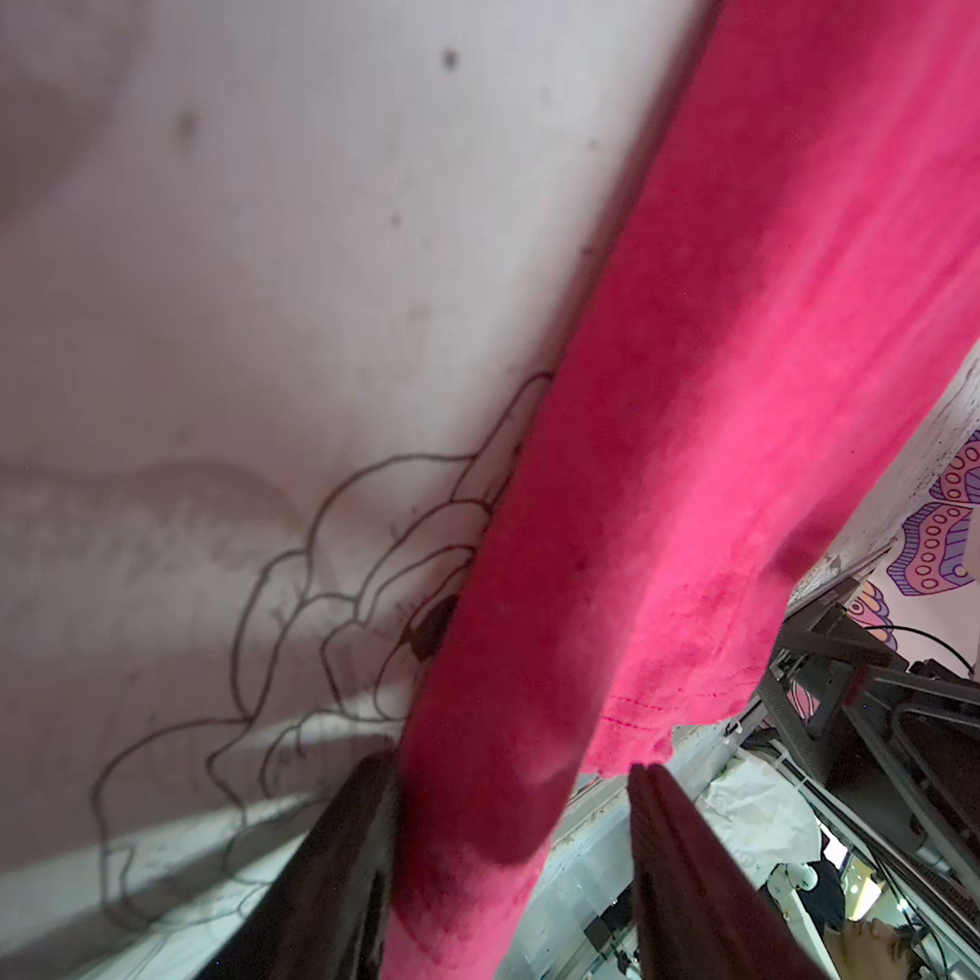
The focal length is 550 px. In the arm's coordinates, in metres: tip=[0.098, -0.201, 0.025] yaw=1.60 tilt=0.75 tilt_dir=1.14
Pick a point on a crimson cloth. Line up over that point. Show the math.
Crimson cloth: at (684, 406)
Spot straight below the gripper: (518, 790)
Error right in the picture ≈ 0.031 m
Error up in the picture ≈ 0.060 m
Picture right, in the arm's axes = (cos(yaw), sin(yaw)) = (cos(1.60), sin(1.60)) = (-0.029, 1.000)
Picture up, in the arm's axes = (-sin(yaw), cos(yaw)) = (-1.000, -0.029)
Move = error right * picture right + error up * picture up = 0.031 * (-0.029, 1.000) + 0.060 * (-1.000, -0.029) = (-0.061, 0.029) m
New position = tip + move = (0.098, -0.201) + (-0.061, 0.029) = (0.037, -0.172) m
Distance to move = sqrt((-0.061)^2 + 0.029^2) = 0.068 m
Lined up to begin with (within 0.02 m)? 0.068 >= 0.02, so no
